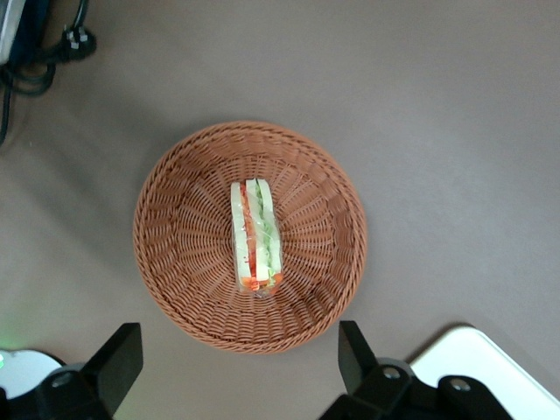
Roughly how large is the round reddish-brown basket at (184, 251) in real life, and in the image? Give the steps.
Actual size ≈ 29.2 cm
Edge pixels: (134, 237), (366, 237)
Apparent size = 366 − 134 = 232 px
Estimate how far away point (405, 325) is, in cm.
47.0
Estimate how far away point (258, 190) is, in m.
0.428
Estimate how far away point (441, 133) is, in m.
0.423
